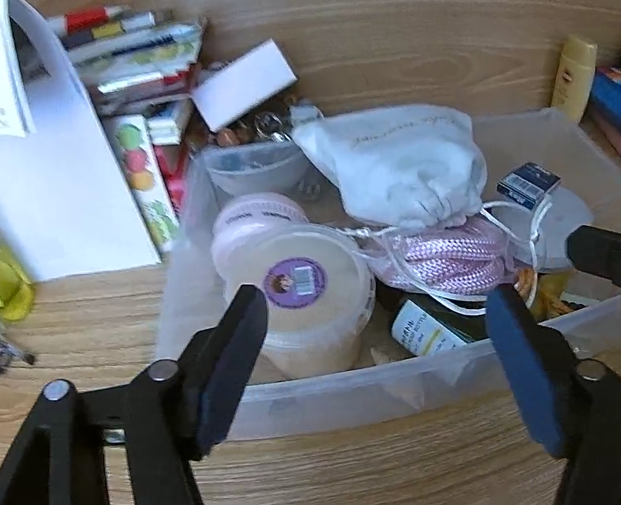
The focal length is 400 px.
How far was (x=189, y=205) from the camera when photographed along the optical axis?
0.211 meters

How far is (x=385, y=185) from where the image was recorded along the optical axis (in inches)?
7.31

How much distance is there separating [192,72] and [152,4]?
0.302 feet

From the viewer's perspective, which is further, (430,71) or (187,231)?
(430,71)

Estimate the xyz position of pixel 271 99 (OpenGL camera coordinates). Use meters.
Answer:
(-0.033, 0.116, -0.290)

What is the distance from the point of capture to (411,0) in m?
0.279

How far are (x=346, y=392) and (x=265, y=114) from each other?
0.204m

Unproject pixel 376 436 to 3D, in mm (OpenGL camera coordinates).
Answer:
(30, -96, -187)

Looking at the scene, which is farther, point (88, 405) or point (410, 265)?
point (410, 265)

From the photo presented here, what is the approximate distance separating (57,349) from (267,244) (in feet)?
0.611

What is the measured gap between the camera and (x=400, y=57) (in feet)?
1.040

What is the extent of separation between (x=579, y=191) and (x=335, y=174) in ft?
0.558

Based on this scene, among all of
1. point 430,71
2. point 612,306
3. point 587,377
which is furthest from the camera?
point 430,71

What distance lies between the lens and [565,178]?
237mm

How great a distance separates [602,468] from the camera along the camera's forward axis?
0.046 metres

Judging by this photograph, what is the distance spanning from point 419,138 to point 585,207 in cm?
12.4

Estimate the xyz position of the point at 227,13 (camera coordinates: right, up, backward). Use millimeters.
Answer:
(-75, 187, -274)

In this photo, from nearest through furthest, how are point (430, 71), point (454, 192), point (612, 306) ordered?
point (612, 306)
point (454, 192)
point (430, 71)

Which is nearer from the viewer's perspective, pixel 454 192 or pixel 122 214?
pixel 454 192

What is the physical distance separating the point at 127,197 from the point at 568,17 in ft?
1.427

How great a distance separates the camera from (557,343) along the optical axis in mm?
80

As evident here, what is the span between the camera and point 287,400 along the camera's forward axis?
14.4 cm

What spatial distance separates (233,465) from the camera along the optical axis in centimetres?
18.4
